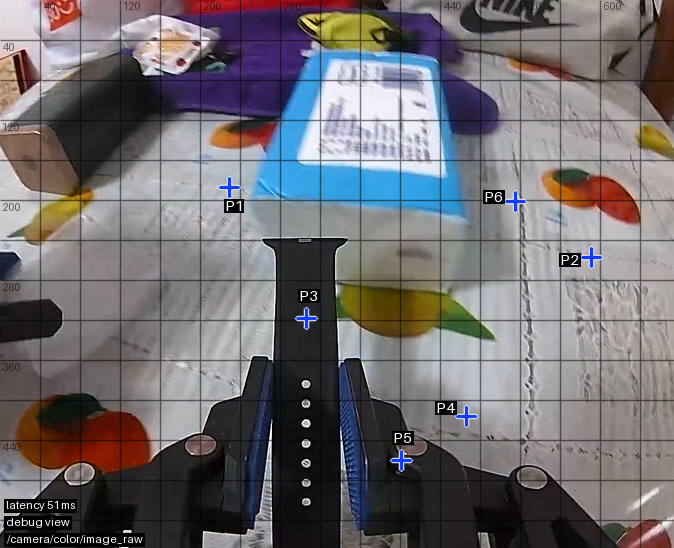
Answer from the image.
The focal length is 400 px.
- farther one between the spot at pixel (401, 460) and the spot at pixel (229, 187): spot at pixel (229, 187)
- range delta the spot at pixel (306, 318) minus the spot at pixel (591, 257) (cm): -7.0
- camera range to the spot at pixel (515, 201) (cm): 23.2
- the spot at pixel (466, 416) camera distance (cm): 15.0
